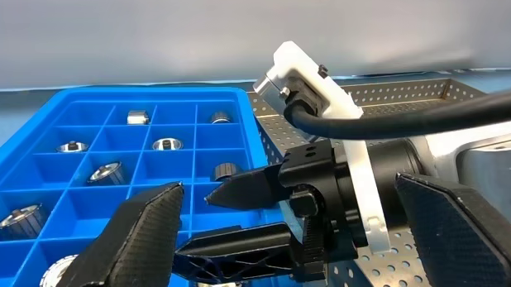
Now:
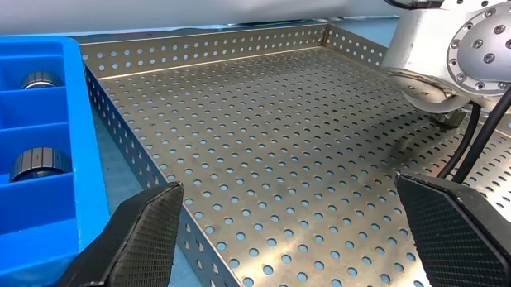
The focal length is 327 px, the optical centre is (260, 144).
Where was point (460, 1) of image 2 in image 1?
out of view
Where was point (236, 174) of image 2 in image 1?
hidden
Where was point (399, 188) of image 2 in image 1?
on the gripper
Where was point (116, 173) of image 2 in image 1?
hidden
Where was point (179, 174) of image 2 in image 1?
hidden
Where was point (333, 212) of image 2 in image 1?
hidden
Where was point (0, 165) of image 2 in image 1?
[199, 171]
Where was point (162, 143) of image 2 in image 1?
hidden
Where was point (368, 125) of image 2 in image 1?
hidden
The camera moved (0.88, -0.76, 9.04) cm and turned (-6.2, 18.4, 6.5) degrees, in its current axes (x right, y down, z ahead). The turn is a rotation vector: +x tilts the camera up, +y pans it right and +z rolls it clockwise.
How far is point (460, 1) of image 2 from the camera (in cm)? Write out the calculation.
Match in image 1: out of view, so can't triangulate
Depth by eye ≈ 22.9 cm
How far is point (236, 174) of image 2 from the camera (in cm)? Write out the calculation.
Match in image 1: hidden, so can't triangulate
Depth by eye ≈ 26.9 cm
